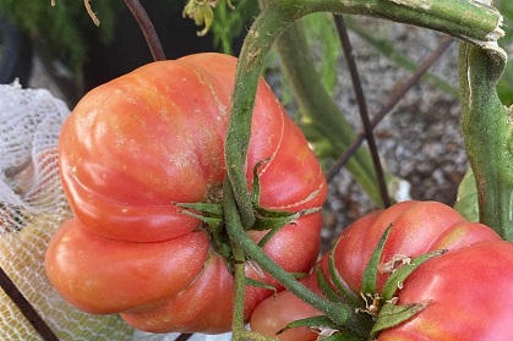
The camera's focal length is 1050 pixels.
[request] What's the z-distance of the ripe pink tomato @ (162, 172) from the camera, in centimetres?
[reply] Around 35.5 cm
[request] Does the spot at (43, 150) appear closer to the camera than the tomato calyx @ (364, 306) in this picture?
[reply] No
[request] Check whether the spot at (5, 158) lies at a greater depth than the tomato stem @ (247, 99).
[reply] Yes
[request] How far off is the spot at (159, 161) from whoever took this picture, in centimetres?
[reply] Around 35.4 cm
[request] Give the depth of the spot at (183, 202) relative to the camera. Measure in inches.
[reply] Around 14.1 in
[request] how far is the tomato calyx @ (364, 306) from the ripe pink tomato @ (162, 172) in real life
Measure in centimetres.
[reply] Around 8.4 cm
